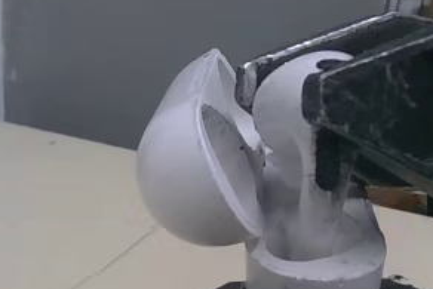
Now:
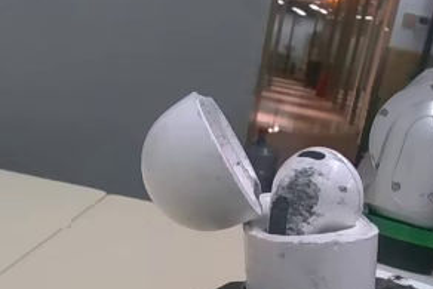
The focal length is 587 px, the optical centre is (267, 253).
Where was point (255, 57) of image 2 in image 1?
hidden
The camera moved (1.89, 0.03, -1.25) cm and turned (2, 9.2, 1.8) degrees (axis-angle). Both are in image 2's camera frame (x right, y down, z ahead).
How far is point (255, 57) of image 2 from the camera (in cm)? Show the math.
Match in image 1: hidden, so can't triangulate
Estimated depth ≈ 78.7 cm
